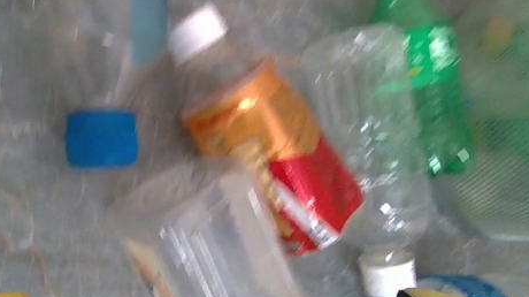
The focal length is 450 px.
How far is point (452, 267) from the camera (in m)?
0.37
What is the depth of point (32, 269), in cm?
20.0
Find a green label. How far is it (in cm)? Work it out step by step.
Location: (432, 44)
Opposite edges: (430, 27), (436, 82)
Apparent size = √((436 − 430)² + (82 − 27)²) = 55 px
Actual size ≈ 3.6 cm
Distance from the camera = focal length × actual size / apparent size = 450 × 3.6 / 55 = 29.5 cm
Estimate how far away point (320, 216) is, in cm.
21.9
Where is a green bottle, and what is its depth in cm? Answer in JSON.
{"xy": [445, 136], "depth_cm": 29.9}
